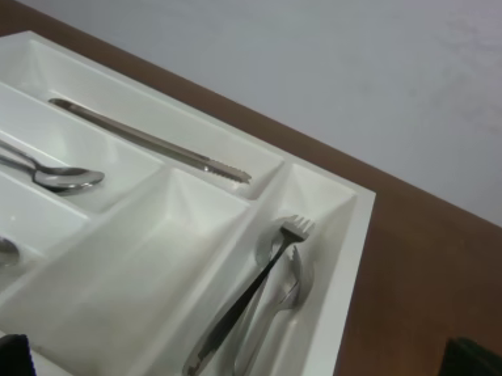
(1) Which way is the shiny metal spoon located at (57, 176), left or right of the gripper jaws?
Options: right | left
Solution: left
(2) Which way is the fork located at (295, 228), left or right of the gripper jaws?
Options: right | left
Solution: right
(3) If the hand keeps moving straight where it points, how far until the fingertips are level with the shiny metal spoon located at (57, 176)?
Options: 267 mm | 378 mm
Solution: 267 mm
